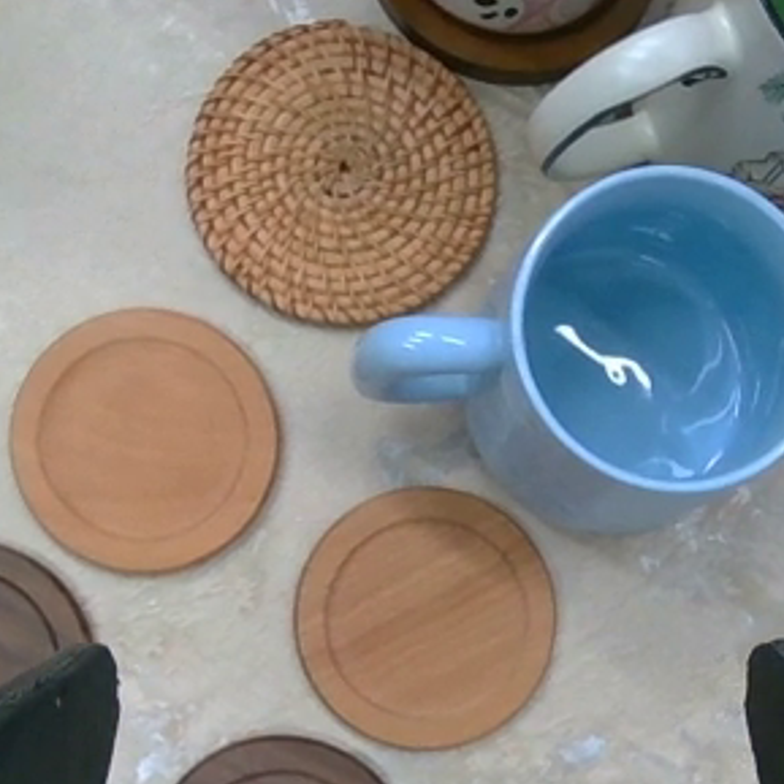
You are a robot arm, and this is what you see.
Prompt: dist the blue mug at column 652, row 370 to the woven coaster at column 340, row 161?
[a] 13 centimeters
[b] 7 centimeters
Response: [a] 13 centimeters

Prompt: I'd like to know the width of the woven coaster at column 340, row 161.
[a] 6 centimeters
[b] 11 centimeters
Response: [b] 11 centimeters

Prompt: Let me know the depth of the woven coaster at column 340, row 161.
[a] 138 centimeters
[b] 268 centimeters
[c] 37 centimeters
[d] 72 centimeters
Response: [c] 37 centimeters

